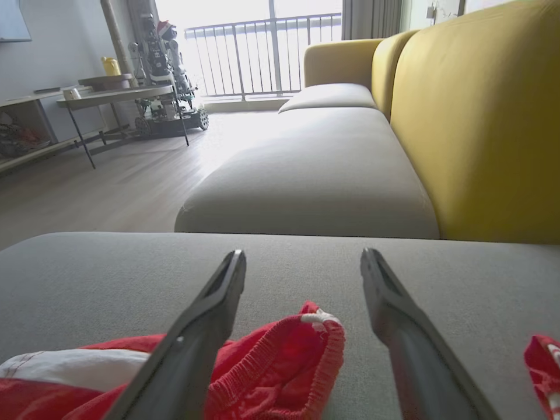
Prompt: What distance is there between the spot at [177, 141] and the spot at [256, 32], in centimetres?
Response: 167.0 cm

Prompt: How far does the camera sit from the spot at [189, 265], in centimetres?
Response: 37.9 cm

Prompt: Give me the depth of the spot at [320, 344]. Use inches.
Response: 8.2 in

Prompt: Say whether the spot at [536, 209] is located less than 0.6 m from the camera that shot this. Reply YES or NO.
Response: YES

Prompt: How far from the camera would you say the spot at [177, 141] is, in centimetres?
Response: 255.9 cm

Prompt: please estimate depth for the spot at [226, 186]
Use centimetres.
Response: 66.8 cm

